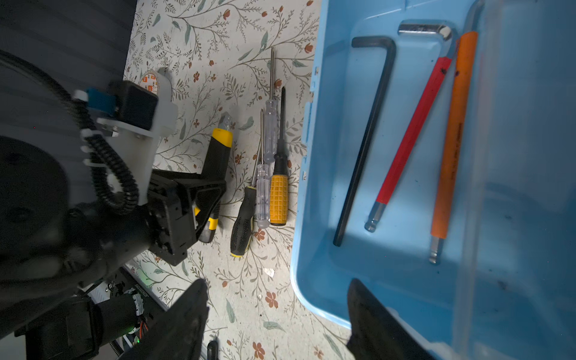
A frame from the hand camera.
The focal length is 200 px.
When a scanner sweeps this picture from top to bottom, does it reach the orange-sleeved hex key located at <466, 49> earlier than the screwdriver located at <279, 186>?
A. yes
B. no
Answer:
A.
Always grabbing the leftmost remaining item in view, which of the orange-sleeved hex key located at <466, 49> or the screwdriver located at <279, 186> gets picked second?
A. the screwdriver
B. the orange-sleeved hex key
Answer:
B.
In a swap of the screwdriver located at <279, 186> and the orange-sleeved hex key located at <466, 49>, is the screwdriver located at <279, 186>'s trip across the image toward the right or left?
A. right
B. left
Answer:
A.
